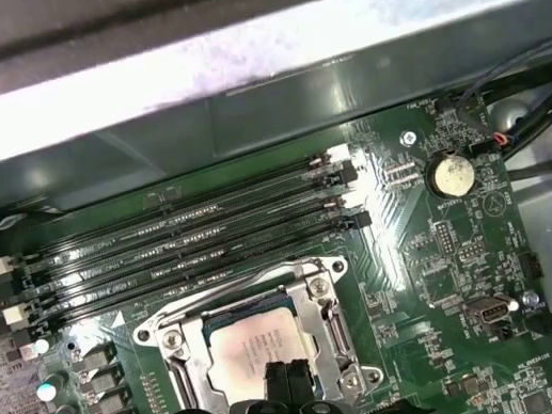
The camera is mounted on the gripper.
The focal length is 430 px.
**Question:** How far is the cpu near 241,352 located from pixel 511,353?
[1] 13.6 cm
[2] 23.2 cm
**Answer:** [1] 13.6 cm

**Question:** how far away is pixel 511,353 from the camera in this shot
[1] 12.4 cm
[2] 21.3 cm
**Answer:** [2] 21.3 cm

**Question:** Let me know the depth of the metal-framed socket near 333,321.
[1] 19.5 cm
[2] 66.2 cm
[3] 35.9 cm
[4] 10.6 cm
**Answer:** [1] 19.5 cm

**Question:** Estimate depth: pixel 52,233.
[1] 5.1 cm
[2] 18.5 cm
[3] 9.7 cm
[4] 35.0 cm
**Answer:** [2] 18.5 cm

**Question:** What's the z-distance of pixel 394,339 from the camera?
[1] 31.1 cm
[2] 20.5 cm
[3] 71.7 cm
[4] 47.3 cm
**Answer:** [2] 20.5 cm

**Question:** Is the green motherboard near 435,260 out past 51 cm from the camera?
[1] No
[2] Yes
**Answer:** [1] No

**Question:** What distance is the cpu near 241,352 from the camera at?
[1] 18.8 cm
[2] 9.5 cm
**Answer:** [1] 18.8 cm

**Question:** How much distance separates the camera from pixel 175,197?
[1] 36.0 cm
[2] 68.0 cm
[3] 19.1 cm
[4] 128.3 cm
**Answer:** [3] 19.1 cm

